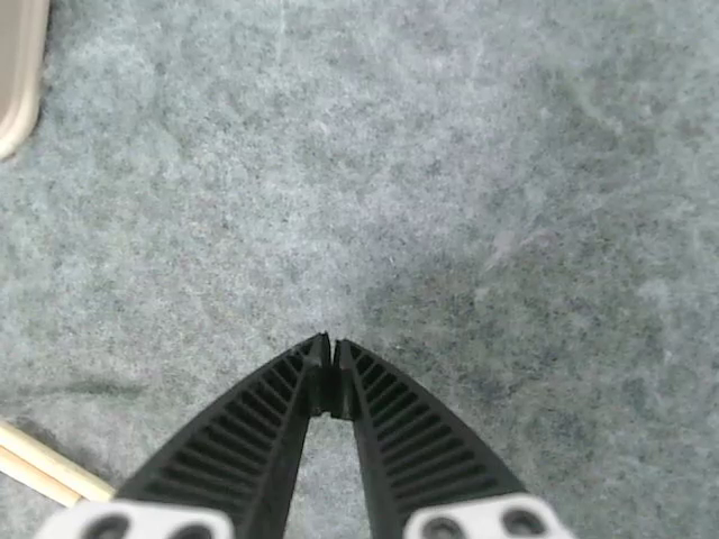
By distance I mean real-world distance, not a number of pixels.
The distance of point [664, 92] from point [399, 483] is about 5.2 in.
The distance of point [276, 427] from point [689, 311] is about 4.4 in.
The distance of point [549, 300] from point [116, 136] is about 5.6 in.
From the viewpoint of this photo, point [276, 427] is 3.9 in away.
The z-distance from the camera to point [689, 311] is 5.4 in.
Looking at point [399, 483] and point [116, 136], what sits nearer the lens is point [399, 483].
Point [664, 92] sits 5.7 in from the camera.
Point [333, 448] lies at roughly 5.7 in from the camera.
